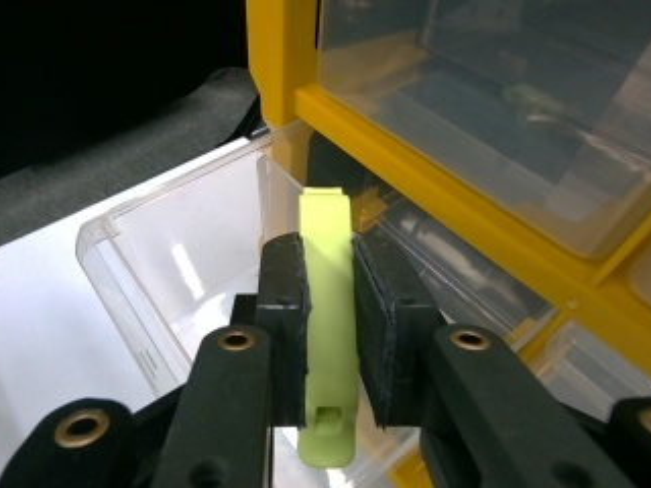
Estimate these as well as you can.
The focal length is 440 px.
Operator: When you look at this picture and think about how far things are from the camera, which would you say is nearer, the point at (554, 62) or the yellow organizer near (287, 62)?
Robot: the point at (554, 62)
